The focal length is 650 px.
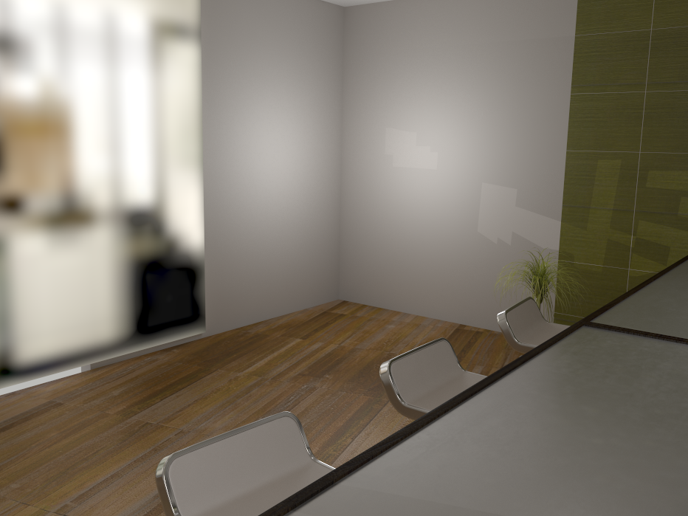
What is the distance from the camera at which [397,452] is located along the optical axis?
2.78 feet

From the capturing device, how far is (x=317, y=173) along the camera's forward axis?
19.6 ft

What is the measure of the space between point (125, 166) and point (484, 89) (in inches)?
112

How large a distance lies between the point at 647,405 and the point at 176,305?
419 centimetres

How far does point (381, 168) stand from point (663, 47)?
2.46 metres

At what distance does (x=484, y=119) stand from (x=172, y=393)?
10.5ft

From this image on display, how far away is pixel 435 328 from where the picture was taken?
5497 mm

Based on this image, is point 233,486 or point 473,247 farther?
point 473,247

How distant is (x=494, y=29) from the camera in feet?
16.9

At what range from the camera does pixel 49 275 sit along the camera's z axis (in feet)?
13.2

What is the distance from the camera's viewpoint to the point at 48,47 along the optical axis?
3846 millimetres

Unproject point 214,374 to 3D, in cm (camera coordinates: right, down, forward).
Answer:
(-85, 77, 432)

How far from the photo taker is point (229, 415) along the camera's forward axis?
3688 mm

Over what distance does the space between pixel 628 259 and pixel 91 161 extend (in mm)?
3770

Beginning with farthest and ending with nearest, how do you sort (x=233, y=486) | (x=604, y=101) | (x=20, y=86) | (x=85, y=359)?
(x=604, y=101) > (x=85, y=359) > (x=20, y=86) > (x=233, y=486)

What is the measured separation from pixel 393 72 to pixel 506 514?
213 inches

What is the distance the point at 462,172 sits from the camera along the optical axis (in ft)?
17.9

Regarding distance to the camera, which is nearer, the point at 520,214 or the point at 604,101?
the point at 604,101

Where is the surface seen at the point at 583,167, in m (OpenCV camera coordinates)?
(1.78, -0.67, 4.86)

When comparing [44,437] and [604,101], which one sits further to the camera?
[604,101]

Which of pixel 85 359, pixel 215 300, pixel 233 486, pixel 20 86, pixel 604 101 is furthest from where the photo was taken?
pixel 215 300

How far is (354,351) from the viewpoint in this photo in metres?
4.87

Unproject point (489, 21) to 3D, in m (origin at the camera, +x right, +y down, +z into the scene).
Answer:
(1.15, -1.87, 5.16)
